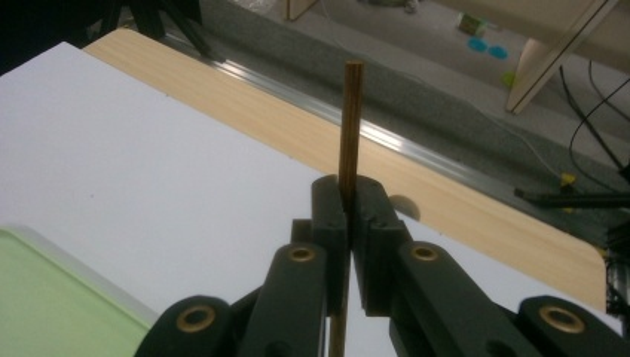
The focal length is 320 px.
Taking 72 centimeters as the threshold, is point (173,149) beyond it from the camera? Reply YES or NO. NO
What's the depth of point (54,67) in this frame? About 45 centimeters
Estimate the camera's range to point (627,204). About 102 centimeters
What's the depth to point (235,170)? About 39 centimeters
